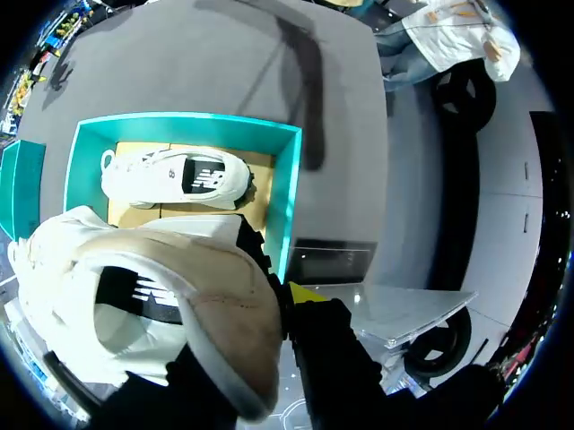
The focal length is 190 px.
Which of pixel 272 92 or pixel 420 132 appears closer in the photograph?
pixel 272 92

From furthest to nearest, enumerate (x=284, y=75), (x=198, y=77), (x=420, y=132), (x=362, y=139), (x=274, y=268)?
(x=420, y=132), (x=362, y=139), (x=284, y=75), (x=198, y=77), (x=274, y=268)

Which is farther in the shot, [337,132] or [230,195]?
[337,132]

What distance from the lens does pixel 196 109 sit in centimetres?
31.4

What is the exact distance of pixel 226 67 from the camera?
31.5 cm

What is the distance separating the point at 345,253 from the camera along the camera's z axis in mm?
406

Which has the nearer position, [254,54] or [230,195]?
[230,195]

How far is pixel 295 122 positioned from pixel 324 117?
69mm

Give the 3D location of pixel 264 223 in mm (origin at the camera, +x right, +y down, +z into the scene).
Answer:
(-31, 17, 357)

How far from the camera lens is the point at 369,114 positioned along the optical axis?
39.3 cm

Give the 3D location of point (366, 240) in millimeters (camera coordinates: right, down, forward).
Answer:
(203, 62, 415)

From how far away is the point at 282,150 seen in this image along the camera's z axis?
0.301 meters

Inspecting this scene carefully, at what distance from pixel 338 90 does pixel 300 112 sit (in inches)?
5.14

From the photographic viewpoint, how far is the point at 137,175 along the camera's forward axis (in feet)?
0.731

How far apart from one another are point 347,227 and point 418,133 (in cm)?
176.2

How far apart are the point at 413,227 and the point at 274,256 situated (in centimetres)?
171.1

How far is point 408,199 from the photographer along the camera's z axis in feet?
4.588

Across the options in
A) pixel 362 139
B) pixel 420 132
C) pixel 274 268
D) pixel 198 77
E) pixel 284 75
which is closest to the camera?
pixel 274 268

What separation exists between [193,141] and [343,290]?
39.6 cm

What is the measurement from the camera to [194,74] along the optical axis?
30.2cm

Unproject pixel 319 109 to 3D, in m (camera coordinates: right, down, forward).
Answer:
(0.085, -0.229, 0.365)

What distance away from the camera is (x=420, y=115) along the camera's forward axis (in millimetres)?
1376

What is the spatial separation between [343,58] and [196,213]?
53.5 cm
